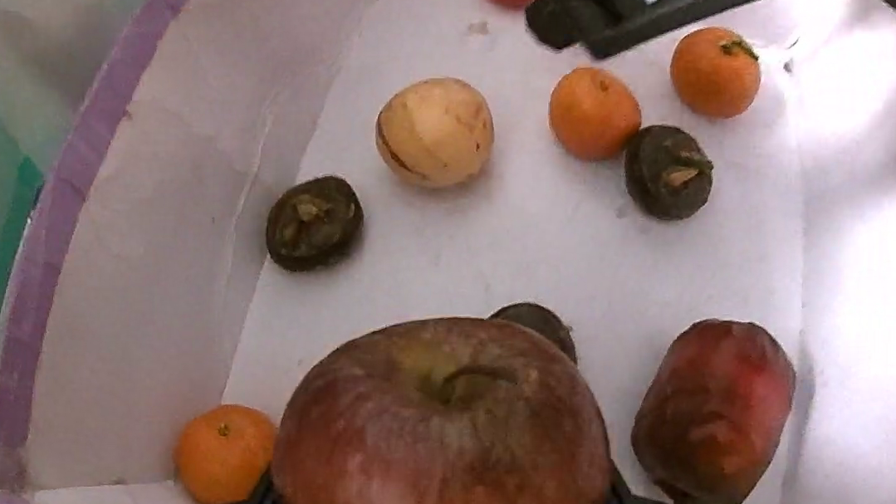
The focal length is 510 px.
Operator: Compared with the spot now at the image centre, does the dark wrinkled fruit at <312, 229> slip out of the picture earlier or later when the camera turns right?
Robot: Earlier
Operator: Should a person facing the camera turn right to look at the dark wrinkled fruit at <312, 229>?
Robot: Yes
